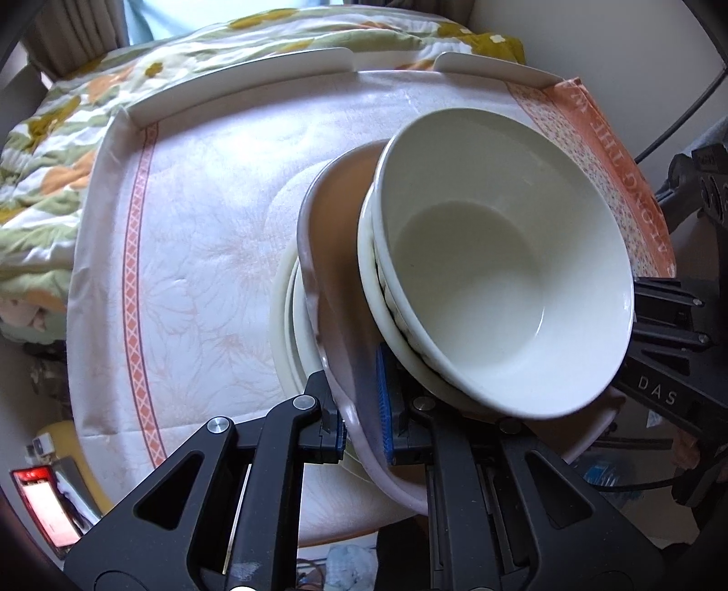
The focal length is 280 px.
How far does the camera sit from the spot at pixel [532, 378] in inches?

3.4

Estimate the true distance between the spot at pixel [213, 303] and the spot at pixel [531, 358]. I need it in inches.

6.9

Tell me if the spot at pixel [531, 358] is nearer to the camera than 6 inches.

Yes.

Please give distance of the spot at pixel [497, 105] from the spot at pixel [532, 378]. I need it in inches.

12.9

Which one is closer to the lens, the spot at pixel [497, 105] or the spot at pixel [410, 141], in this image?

spot at pixel [410, 141]

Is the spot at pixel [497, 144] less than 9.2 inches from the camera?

Yes.

